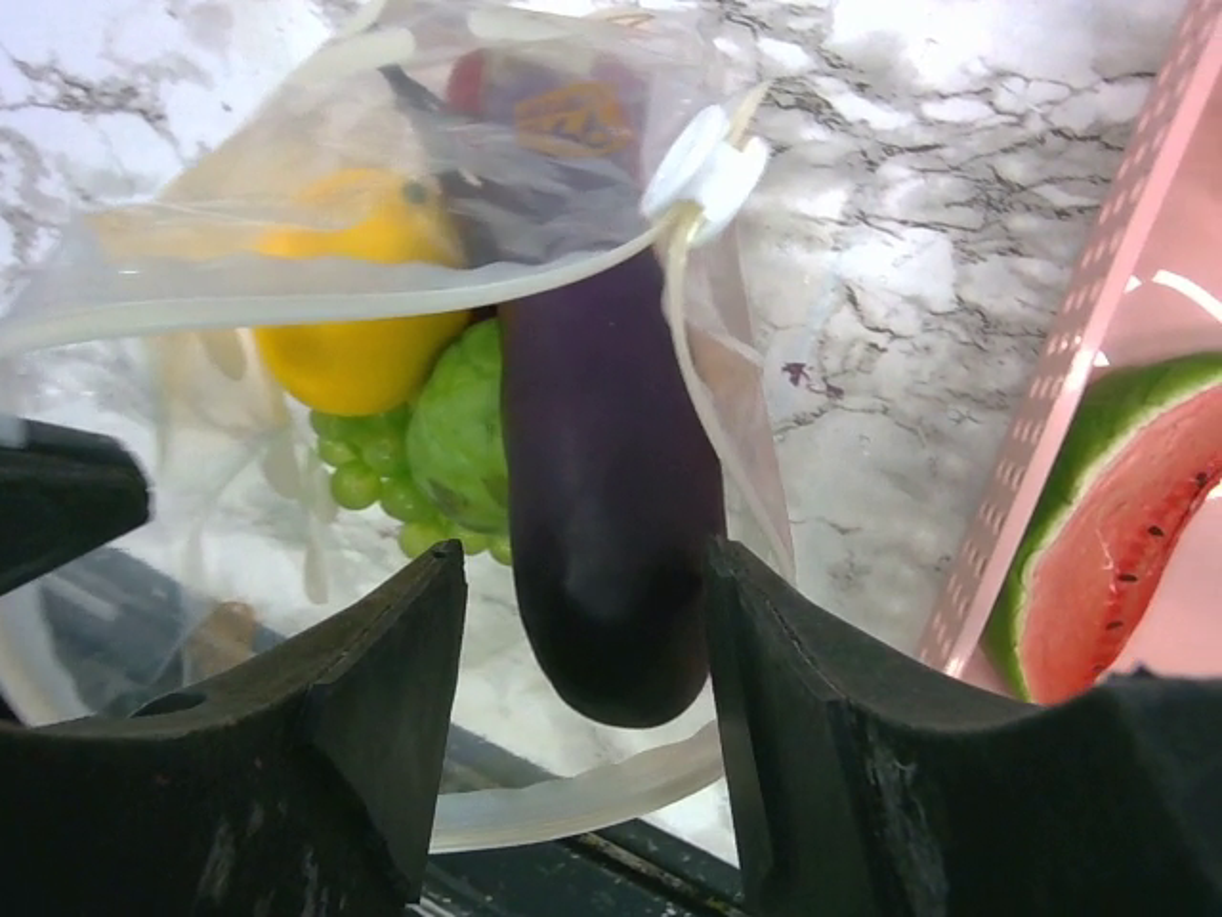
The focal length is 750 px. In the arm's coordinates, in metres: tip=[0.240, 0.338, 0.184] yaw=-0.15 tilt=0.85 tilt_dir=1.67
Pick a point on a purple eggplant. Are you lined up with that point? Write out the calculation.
Purple eggplant: at (602, 501)
Going straight down, the gripper lands at: (587, 562)
Offset right in the picture ≈ 0.005 m
Offset up in the picture ≈ 0.013 m
Picture right, in the arm's axes = (cos(yaw), sin(yaw)) = (cos(-0.15), sin(-0.15)) = (0.989, -0.149)
Picture up, in the arm's axes = (-sin(yaw), cos(yaw)) = (0.149, 0.989)
Move = offset right × picture right + offset up × picture up = 0.005 × (0.989, -0.149) + 0.013 × (0.149, 0.989) = (0.007, 0.012) m
Goal = tip + move = (0.240, 0.338) + (0.007, 0.012) = (0.247, 0.350) m
Distance to move = √(0.007² + 0.012²) = 0.014 m
Lined up (within 0.02 m)? 0.014 < 0.02, so yes
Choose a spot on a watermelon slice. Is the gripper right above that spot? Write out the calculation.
Watermelon slice: at (1117, 545)
Going straight down, the gripper lands at: (587, 562)
Offset right in the picture ≈ 0.137 m
Offset up in the picture ≈ -0.017 m (measured parallel to the ground, though from here the point appears above the landing spot)
Picture right, in the arm's axes = (cos(yaw), sin(yaw)) = (cos(-0.15), sin(-0.15)) = (0.989, -0.149)
Picture up, in the arm's axes = (-sin(yaw), cos(yaw)) = (0.149, 0.989)
Move = offset right × picture right + offset up × picture up = 0.137 × (0.989, -0.149) + (-0.017) × (0.149, 0.989) = (0.133, -0.037) m
Goal = tip + move = (0.240, 0.338) + (0.133, -0.037) = (0.373, 0.301) m
Distance to move = √(0.133² + (-0.037)²) = 0.138 m
Lined up (within 0.02 m)? 0.138 ≥ 0.02, so no
